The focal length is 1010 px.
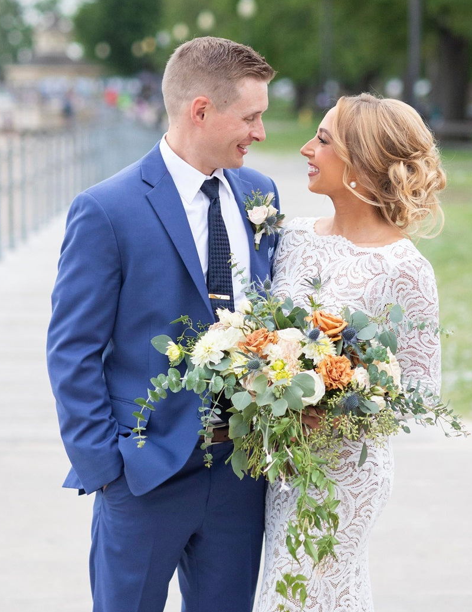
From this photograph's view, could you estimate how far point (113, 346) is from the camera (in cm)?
283

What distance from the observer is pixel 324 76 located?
41573 millimetres

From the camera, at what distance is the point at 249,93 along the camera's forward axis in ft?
9.09

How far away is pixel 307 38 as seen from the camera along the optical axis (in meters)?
47.0

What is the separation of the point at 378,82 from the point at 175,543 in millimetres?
63577

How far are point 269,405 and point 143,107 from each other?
147 feet

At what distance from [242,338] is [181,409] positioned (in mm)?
349

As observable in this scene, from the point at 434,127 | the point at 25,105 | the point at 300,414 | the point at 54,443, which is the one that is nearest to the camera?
the point at 300,414

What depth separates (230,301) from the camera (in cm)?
285

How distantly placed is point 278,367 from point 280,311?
8.2 inches

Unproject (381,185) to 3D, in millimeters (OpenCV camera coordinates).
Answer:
(430, -357, 2974)

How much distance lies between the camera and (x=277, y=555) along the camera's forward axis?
2.87 metres

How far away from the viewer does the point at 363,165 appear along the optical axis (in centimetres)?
293

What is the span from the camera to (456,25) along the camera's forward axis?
28351 mm

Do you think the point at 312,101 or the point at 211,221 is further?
the point at 312,101

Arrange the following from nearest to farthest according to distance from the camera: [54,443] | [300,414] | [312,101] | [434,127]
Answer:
[300,414], [54,443], [434,127], [312,101]

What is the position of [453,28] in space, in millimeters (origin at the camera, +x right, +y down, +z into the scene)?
(6280, -8034, 28991)

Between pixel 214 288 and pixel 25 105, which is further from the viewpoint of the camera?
pixel 25 105

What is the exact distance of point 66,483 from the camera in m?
2.96

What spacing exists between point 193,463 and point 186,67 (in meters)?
1.10

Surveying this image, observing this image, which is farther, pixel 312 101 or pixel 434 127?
pixel 312 101

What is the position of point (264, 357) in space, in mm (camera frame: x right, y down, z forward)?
(72, 129, 2546)

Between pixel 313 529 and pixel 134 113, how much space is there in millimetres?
49200
